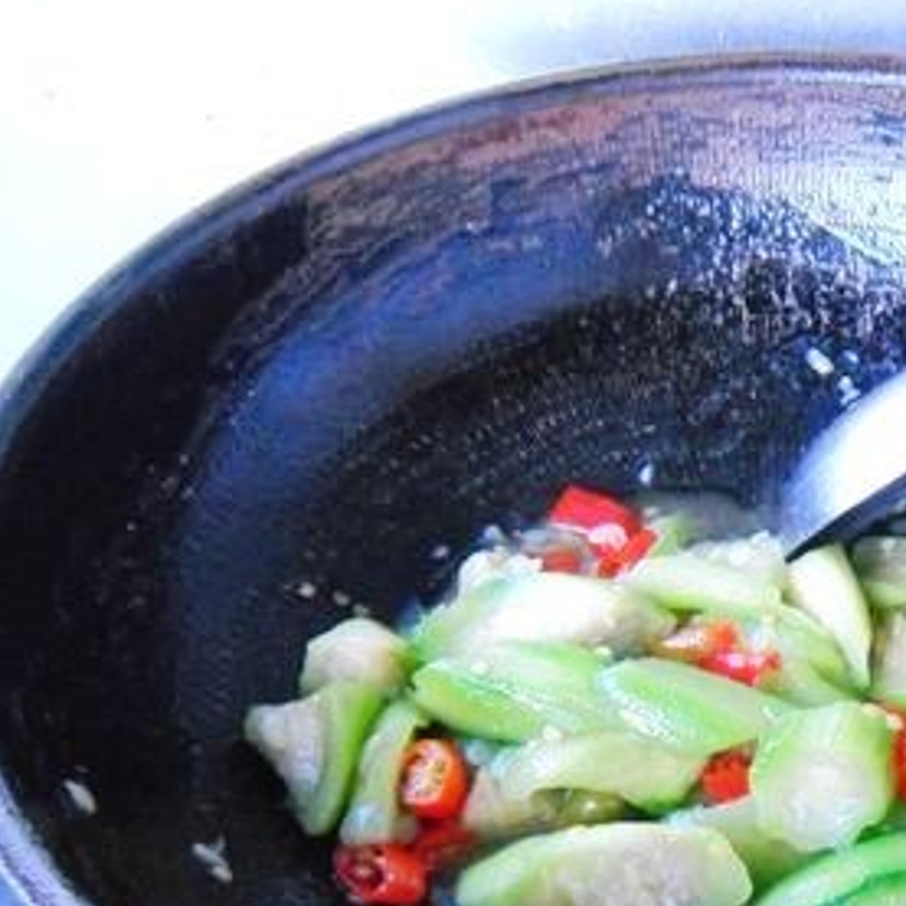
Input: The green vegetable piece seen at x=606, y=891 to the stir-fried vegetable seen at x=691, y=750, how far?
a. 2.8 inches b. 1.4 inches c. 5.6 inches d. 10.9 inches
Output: b. 1.4 inches
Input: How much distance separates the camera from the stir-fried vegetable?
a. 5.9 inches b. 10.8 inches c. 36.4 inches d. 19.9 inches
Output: d. 19.9 inches
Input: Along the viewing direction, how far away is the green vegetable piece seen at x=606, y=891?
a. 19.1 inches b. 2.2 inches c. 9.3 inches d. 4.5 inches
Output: a. 19.1 inches
